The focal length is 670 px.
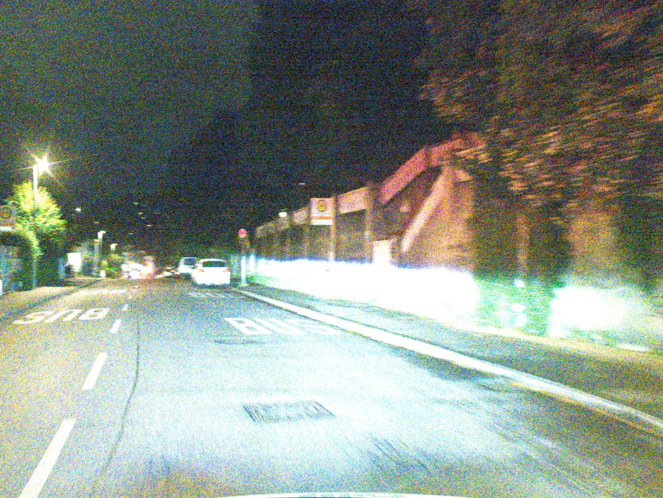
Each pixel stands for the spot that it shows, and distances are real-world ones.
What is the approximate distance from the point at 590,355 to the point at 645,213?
2.13 meters

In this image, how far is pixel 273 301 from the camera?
24.2 meters

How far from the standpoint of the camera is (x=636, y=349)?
9.78m

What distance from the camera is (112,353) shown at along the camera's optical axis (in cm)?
1064

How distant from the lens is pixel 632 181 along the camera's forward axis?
9468 mm

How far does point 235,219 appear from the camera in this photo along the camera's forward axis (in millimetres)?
53716

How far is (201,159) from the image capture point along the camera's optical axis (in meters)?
60.9

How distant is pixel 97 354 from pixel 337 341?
4.35 m

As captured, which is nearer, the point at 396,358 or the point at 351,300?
the point at 396,358

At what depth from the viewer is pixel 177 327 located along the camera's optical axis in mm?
14651

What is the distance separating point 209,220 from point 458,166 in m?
54.3

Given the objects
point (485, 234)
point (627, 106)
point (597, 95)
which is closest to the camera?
point (627, 106)

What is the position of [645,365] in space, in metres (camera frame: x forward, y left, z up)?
(8.72, -4.05, -1.43)

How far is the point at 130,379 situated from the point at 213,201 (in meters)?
53.2

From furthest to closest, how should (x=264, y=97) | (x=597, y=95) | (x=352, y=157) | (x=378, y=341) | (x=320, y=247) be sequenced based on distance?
(x=264, y=97), (x=320, y=247), (x=352, y=157), (x=378, y=341), (x=597, y=95)

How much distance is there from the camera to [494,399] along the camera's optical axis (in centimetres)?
728

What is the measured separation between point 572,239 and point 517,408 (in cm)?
544

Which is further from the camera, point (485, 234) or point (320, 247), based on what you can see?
point (320, 247)

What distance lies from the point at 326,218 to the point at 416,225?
20.5 feet

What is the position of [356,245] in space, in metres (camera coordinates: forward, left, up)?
(22.13, -0.81, 0.12)

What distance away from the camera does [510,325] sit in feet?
42.5

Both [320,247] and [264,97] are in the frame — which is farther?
[264,97]

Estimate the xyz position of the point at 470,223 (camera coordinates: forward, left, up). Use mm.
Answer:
(14875, -3064, 546)
